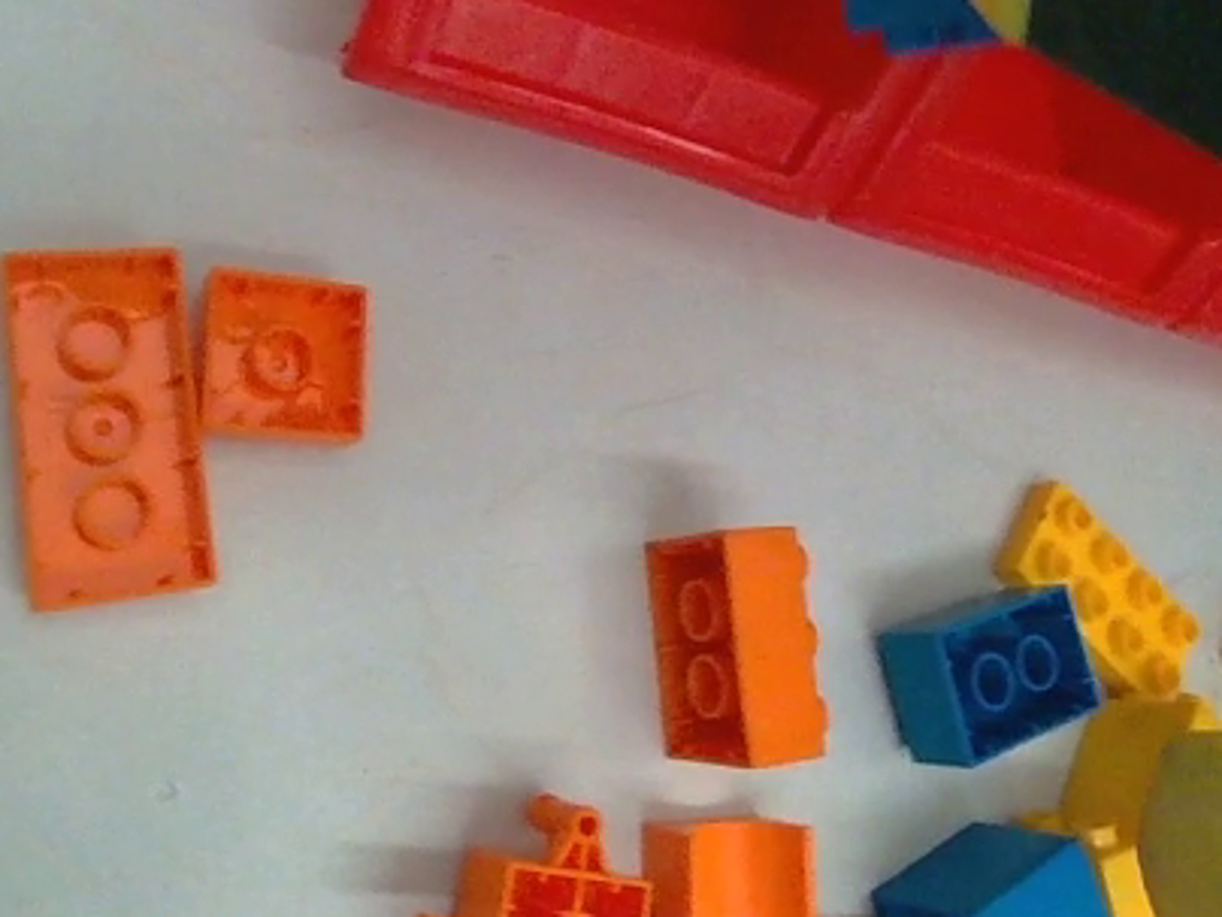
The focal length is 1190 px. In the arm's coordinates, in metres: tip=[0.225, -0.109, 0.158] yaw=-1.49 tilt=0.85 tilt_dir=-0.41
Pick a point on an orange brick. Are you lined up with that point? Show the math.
Orange brick: at (92, 319)
Going straight down, the gripper lands at: (175, 742)
Gap right in the picture ≈ -0.023 m
Gap up in the picture ≈ 0.075 m
Picture right, in the arm's axes = (cos(yaw), sin(yaw)) = (cos(-1.49), sin(-1.49)) = (0.081, -0.997)
Picture up, in the arm's axes = (-sin(yaw), cos(yaw)) = (0.997, 0.081)
Move = gap right * picture right + gap up * picture up = -0.023 * (0.081, -0.997) + 0.075 * (0.997, 0.081) = (0.073, 0.029) m
Target = tip + move = (0.225, -0.109) + (0.073, 0.029) = (0.298, -0.080) m
Length of the move = sqrt(0.073^2 + 0.029^2) = 0.079 m
Lined up (within 0.02 m)? 0.079 >= 0.02, so no
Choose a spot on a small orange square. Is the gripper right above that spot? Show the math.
Small orange square: at (279, 370)
Going straight down, the gripper lands at: (175, 742)
Gap right in the picture ≈ 0.013 m
Gap up in the picture ≈ 0.069 m
Picture right, in the arm's axes = (cos(yaw), sin(yaw)) = (cos(-1.49), sin(-1.49)) = (0.081, -0.997)
Picture up, in the arm's axes = (-sin(yaw), cos(yaw)) = (0.997, 0.081)
Move = gap right * picture right + gap up * picture up = 0.013 * (0.081, -0.997) + 0.069 * (0.997, 0.081) = (0.070, -0.007) m
Target = tip + move = (0.225, -0.109) + (0.070, -0.007) = (0.295, -0.116) m
Length of the move = sqrt(0.070^2 + (-0.007)^2) = 0.070 m
Lined up (within 0.02 m)? 0.070 >= 0.02, so no
